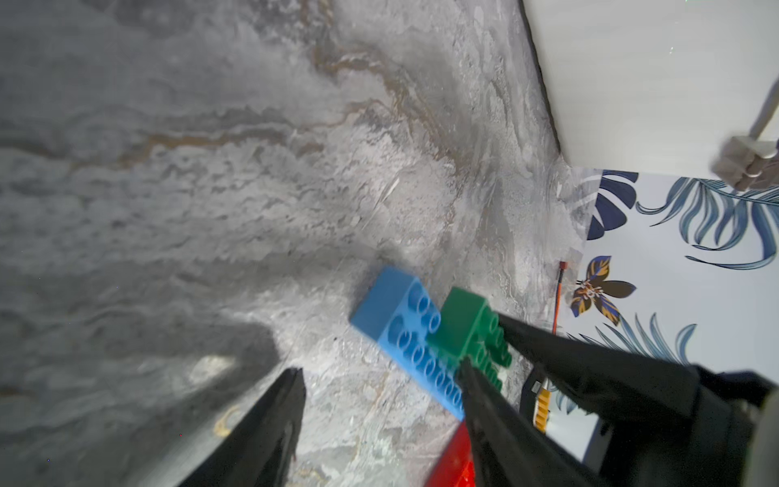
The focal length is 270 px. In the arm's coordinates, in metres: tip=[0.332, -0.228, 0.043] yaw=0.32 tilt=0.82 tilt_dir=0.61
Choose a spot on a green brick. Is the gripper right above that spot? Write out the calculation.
Green brick: pixel (469, 335)
Where the gripper would land: (329, 342)
Offset right in the picture ≈ 0.053 m
Offset up in the picture ≈ -0.006 m (measured parallel to the ground, though from here the point appears above the landing spot)
Picture right, in the arm's axes = (cos(yaw), sin(yaw)) = (cos(0.32), sin(0.32)) = (0.949, 0.315)
Picture up, in the arm's axes = (-sin(yaw), cos(yaw)) = (-0.315, 0.949)
Move = offset right × picture right + offset up × picture up = 0.053 × (0.949, 0.315) + (-0.006) × (-0.315, 0.949) = (0.052, 0.011) m
Goal = tip + move = (0.332, -0.228) + (0.052, 0.011) = (0.384, -0.217) m
Length of the move = √(0.052² + 0.011²) = 0.053 m
Lined up (within 0.02 m)? 0.053 ≥ 0.02, so no
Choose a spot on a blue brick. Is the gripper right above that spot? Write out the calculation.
Blue brick: pixel (399, 315)
Where the gripper would land: (329, 342)
Offset right in the picture ≈ 0.025 m
Offset up in the picture ≈ 0.009 m
Picture right, in the arm's axes = (cos(yaw), sin(yaw)) = (cos(0.32), sin(0.32)) = (0.949, 0.315)
Picture up, in the arm's axes = (-sin(yaw), cos(yaw)) = (-0.315, 0.949)
Move = offset right × picture right + offset up × picture up = 0.025 × (0.949, 0.315) + 0.009 × (-0.315, 0.949) = (0.021, 0.016) m
Goal = tip + move = (0.332, -0.228) + (0.021, 0.016) = (0.353, -0.212) m
Length of the move = √(0.021² + 0.016²) = 0.026 m
Lined up (within 0.02 m)? 0.026 ≥ 0.02, so no
